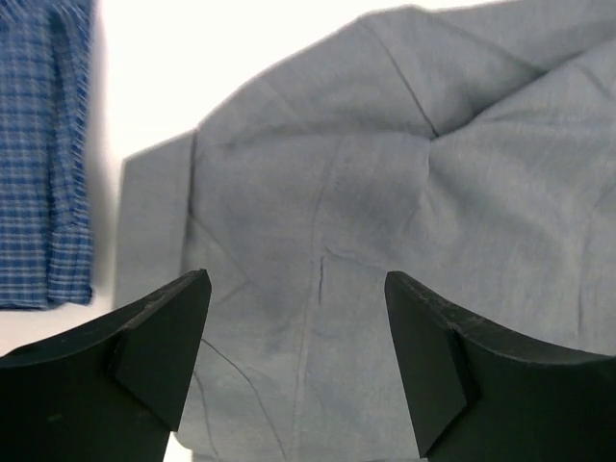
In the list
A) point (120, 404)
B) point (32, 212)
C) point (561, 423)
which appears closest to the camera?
point (561, 423)

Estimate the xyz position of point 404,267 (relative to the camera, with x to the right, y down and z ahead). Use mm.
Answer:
(65, 21, 260)

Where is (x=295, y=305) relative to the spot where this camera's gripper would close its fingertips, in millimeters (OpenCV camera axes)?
(-4, 32, 114)

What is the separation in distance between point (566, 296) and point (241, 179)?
0.821ft

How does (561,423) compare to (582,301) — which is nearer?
(561,423)

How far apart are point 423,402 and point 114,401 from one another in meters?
0.077

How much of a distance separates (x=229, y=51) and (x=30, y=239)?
6.54 inches

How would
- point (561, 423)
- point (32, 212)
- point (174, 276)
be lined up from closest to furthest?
point (561, 423) < point (32, 212) < point (174, 276)

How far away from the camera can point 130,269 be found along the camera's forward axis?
0.251 metres

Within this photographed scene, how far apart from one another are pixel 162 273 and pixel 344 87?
0.175 m

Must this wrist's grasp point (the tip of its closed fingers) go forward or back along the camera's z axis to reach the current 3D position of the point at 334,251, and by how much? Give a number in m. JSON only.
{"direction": "forward", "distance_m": 0.111}

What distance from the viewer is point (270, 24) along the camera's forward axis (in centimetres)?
24.1

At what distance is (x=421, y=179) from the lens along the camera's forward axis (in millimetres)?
254

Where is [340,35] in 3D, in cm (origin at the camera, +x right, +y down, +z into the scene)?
(1.9, -13.2, 24.6)

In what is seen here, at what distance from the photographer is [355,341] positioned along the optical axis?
264mm

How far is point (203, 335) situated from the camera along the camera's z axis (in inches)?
10.25

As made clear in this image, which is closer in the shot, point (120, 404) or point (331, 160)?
point (120, 404)

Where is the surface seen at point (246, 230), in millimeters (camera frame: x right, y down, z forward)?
(-43, -4, 255)

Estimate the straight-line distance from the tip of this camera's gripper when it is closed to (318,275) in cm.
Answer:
11.3

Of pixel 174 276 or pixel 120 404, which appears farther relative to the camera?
pixel 174 276

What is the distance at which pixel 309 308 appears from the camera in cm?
26.3

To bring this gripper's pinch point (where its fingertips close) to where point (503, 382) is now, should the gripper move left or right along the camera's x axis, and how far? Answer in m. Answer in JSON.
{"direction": "right", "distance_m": 0.037}

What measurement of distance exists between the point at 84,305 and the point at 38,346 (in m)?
0.198

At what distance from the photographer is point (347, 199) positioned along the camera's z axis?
25.7 centimetres

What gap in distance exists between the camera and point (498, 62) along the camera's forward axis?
0.250 m

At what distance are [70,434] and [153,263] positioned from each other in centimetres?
19.6

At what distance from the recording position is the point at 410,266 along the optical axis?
0.853 ft
